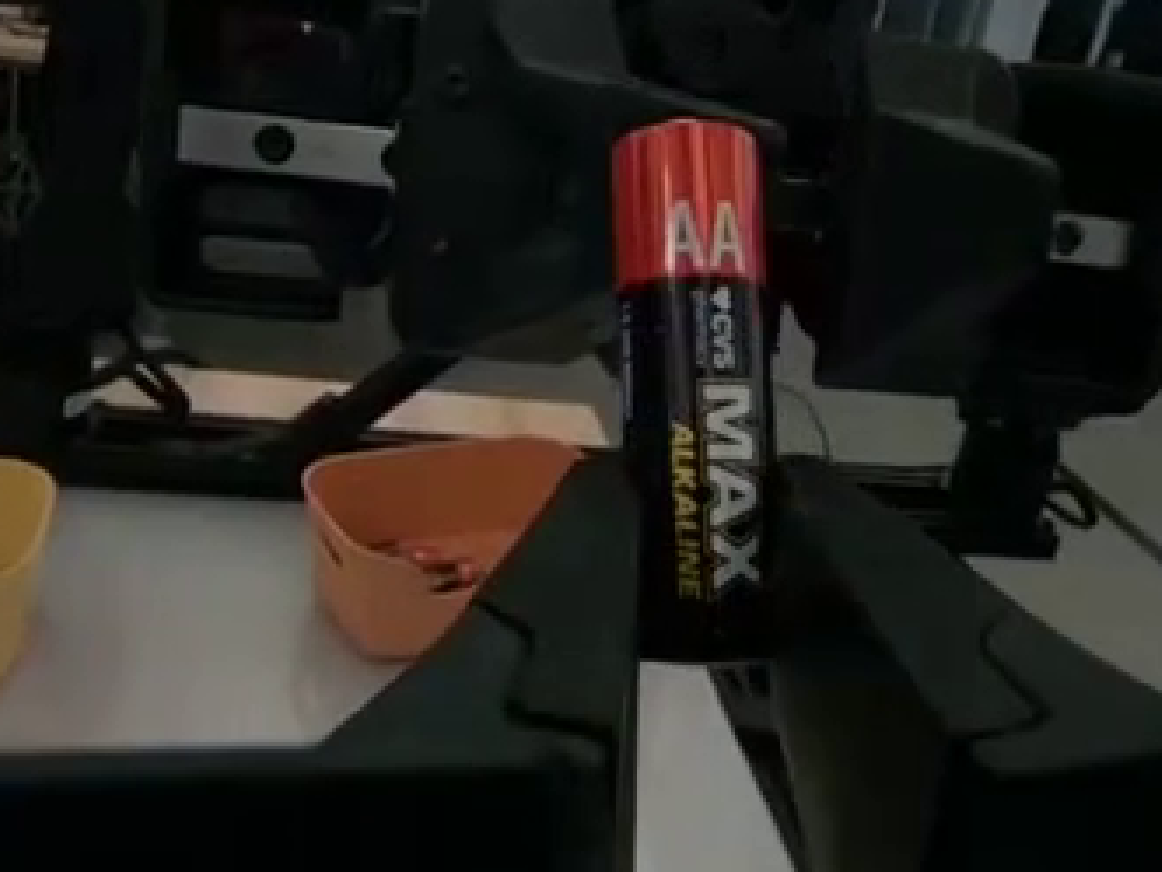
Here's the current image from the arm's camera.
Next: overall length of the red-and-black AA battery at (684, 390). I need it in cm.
Approx. 5.1 centimeters.

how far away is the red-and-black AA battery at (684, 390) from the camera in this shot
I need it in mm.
Approx. 104 millimeters.

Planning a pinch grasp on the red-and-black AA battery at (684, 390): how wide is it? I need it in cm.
Approx. 1.4 centimeters.

